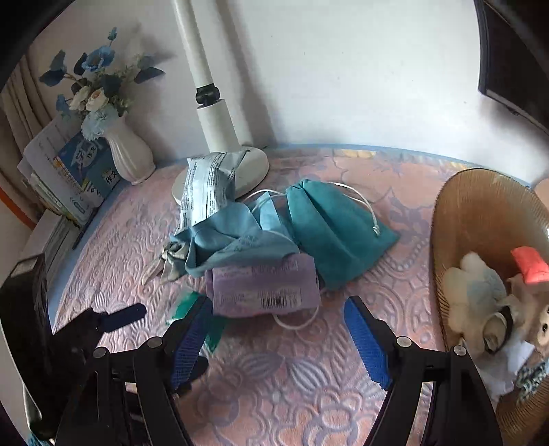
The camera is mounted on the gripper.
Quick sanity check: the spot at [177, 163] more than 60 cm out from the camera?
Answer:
nope
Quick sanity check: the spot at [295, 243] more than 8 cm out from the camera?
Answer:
yep
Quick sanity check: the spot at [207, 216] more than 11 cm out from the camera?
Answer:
yep
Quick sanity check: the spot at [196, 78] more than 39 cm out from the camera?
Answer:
nope
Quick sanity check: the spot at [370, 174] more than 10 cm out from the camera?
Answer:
yep
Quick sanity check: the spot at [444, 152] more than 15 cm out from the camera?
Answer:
yep
